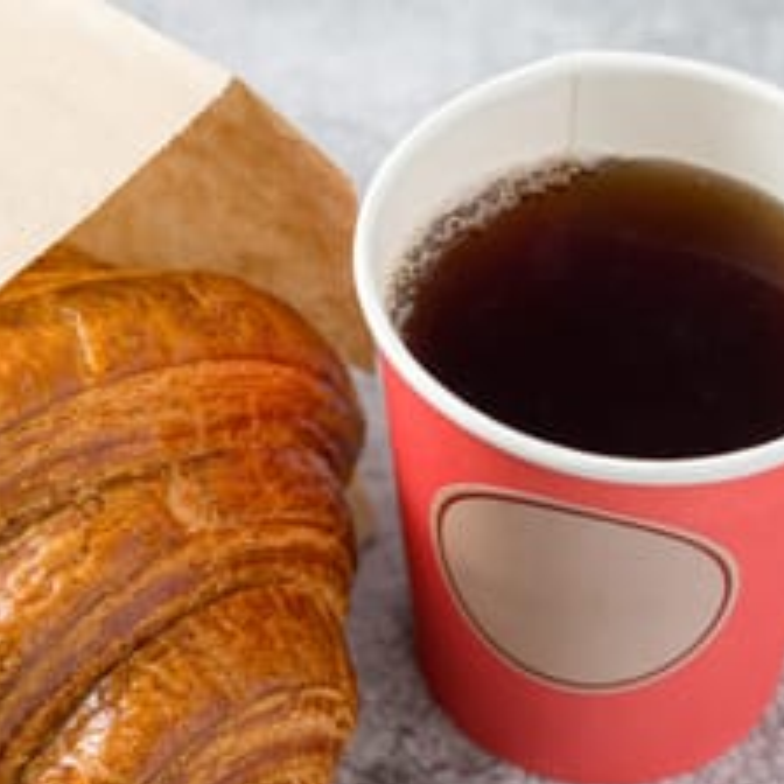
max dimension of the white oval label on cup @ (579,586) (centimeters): 4.2
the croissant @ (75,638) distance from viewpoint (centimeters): 54.4
